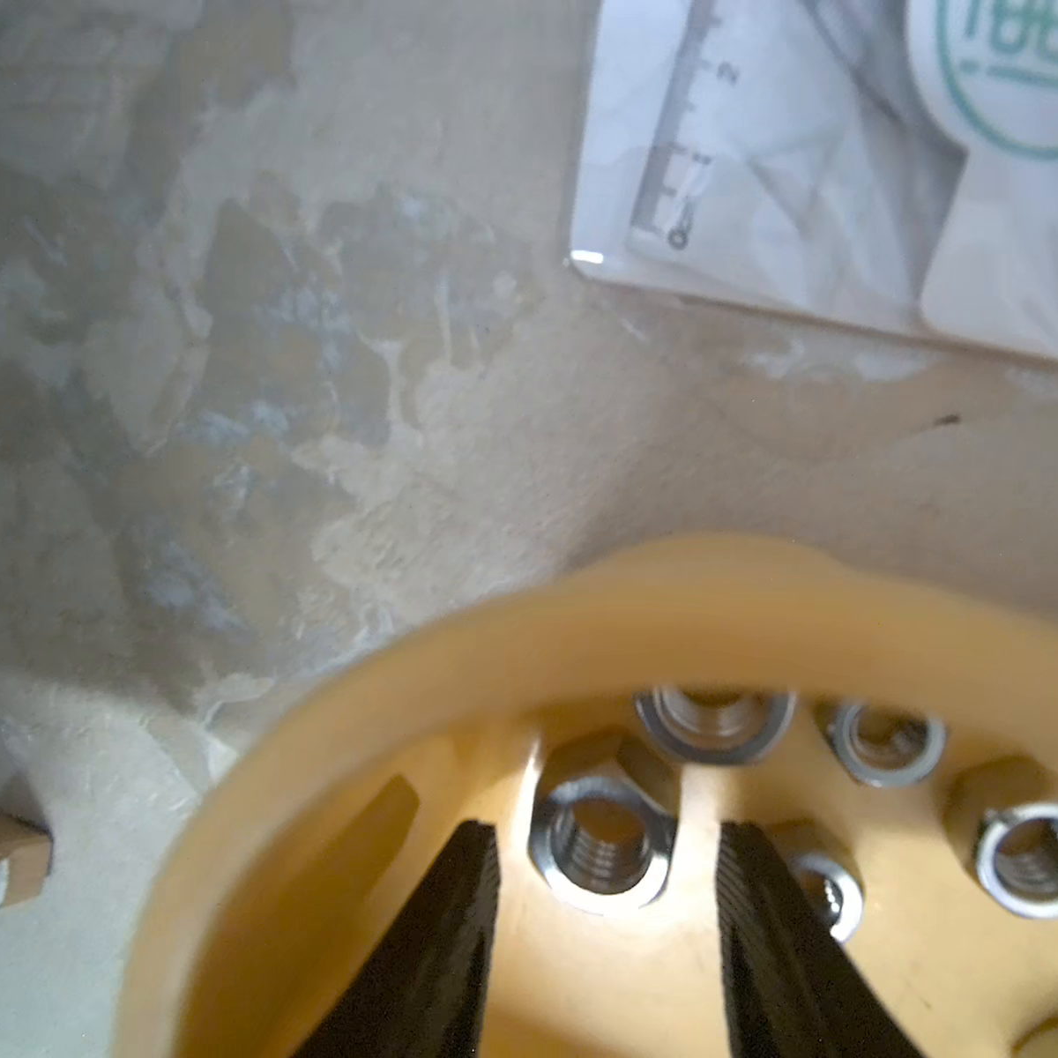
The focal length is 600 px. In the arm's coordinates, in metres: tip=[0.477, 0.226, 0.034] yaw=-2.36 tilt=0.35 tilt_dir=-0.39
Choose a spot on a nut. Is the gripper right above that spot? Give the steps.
Nut: at (608, 795)
Where the gripper would land: (611, 860)
Offset right in the picture ≈ -0.001 m
Offset up in the picture ≈ 0.012 m
Picture right, in the arm's axes = (cos(yaw), sin(yaw)) = (cos(-2.36), sin(-2.36)) = (-0.710, -0.704)
Picture up, in the arm's axes = (-sin(yaw), cos(yaw)) = (0.704, -0.710)
Move = offset right · picture right + offset up · picture up = -0.001 · (-0.710, -0.704) + 0.012 · (0.704, -0.710) = (0.009, -0.008) m
Target = tip + move = (0.477, 0.226) + (0.009, -0.008) = (0.486, 0.218) m
Length of the move = √(0.009² + (-0.008)²) = 0.012 m
Lined up (within 0.02 m)? 0.012 < 0.02, so yes
